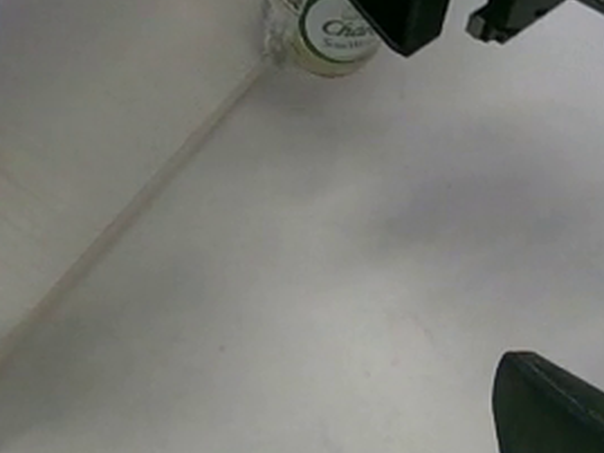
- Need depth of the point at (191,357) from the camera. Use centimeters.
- 42.9 cm
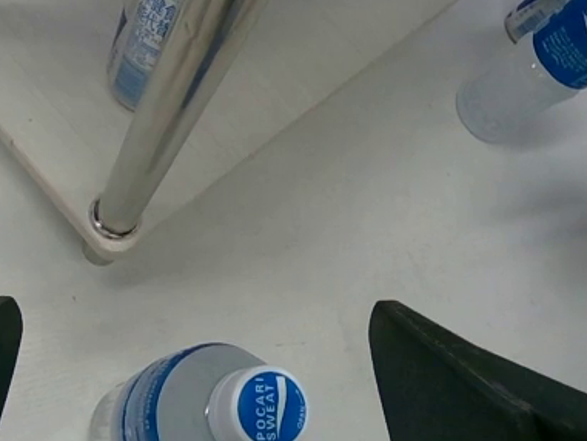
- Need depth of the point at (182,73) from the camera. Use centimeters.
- 20.1 cm
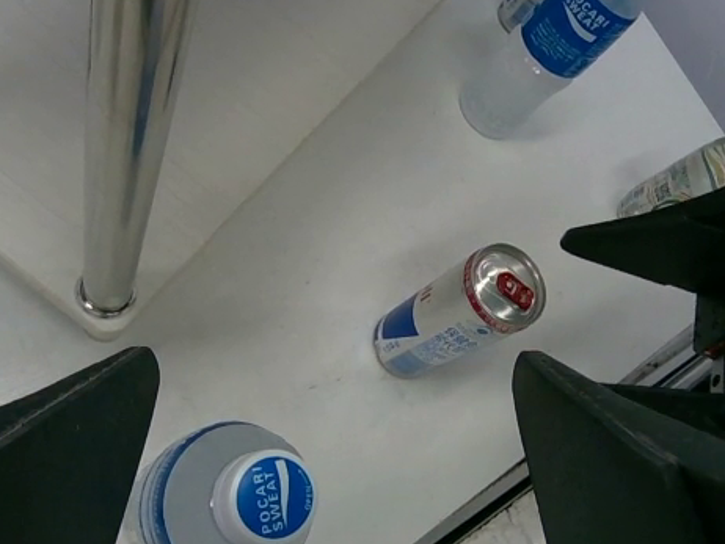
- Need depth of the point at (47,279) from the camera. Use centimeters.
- 31.4 cm
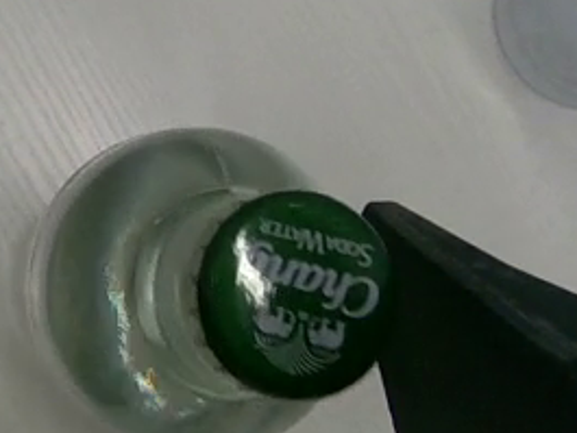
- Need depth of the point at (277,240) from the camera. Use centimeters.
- 11.0 cm
